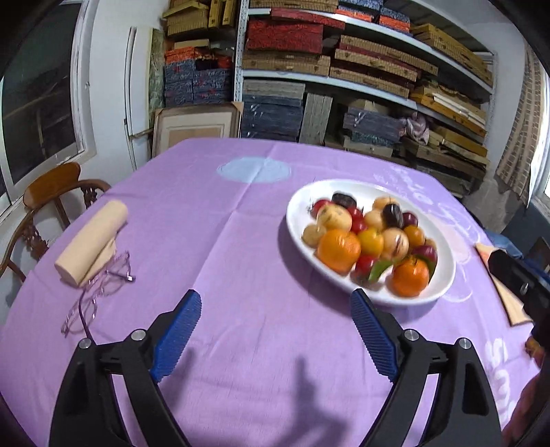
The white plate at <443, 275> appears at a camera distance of 20.8 cm.
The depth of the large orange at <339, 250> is 20.8 cm.
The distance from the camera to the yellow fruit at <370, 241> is 22.6 cm.
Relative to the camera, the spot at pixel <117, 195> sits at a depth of 34.2 cm.
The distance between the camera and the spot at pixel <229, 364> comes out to 15.1 cm.
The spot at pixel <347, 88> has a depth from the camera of 110.1 cm.
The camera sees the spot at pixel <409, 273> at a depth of 19.0 cm.
